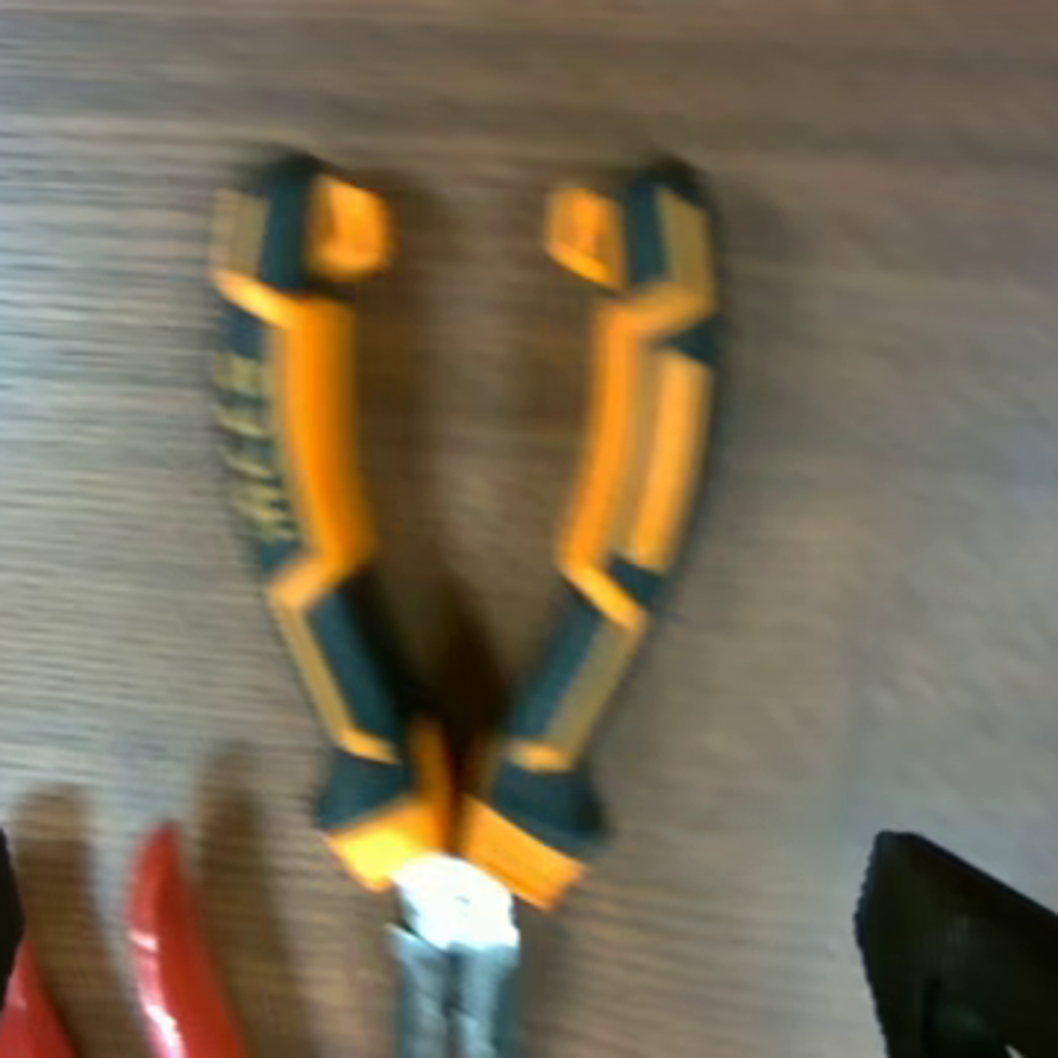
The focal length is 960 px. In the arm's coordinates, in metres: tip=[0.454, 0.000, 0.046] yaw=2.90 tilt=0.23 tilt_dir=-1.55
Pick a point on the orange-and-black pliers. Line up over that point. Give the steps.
Orange-and-black pliers: pixel (480, 839)
Spot straight below the gripper: (463, 672)
Offset right in the picture ≈ 0.003 m
Offset up in the picture ≈ -0.020 m
Picture right, in the arm's axes = (cos(yaw), sin(yaw)) = (cos(2.90), sin(2.90)) = (-0.971, 0.239)
Picture up, in the arm's axes = (-sin(yaw), cos(yaw)) = (-0.239, -0.971)
Move = offset right × picture right + offset up × picture up = 0.003 × (-0.971, 0.239) + (-0.020) × (-0.239, -0.971) = (0.002, 0.020) m
New position = tip + move = (0.454, 0.000) + (0.002, 0.020) = (0.456, 0.020) m
Distance to move = √(0.002² + 0.020²) = 0.02010 m
Already lined up (within 0.02 m)? 0.02010 ≥ 0.02, so no
